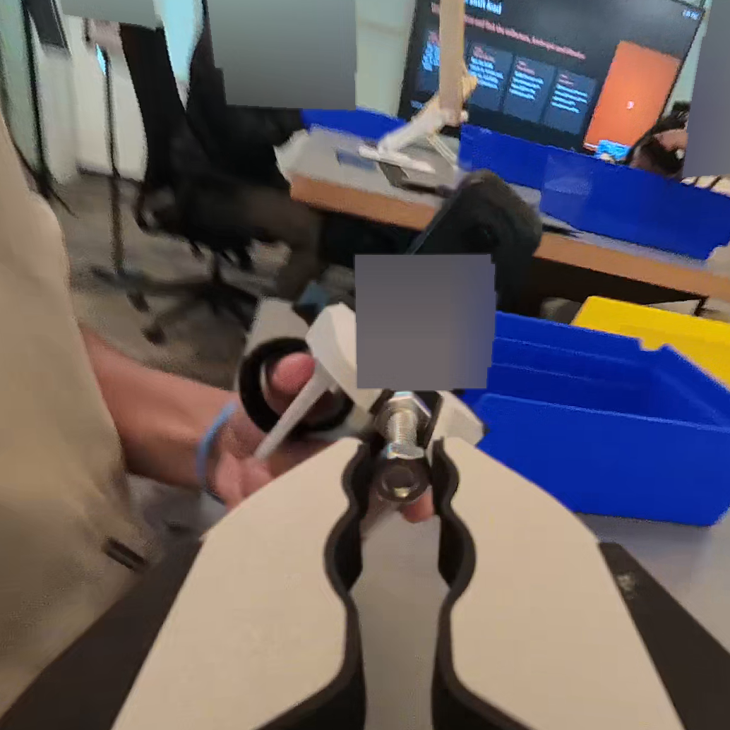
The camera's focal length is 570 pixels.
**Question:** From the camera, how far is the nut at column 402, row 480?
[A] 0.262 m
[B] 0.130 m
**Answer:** B

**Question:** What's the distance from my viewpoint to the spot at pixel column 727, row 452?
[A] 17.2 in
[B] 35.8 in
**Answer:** A

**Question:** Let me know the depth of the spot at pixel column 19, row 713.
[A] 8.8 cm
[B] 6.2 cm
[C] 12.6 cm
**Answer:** B

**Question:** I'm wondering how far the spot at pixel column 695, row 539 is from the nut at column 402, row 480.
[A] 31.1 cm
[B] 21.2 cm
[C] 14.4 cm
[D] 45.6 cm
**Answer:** D

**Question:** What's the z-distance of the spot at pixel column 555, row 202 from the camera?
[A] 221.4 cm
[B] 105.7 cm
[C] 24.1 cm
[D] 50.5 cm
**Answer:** B

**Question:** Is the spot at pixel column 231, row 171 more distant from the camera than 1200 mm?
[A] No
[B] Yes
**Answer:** B

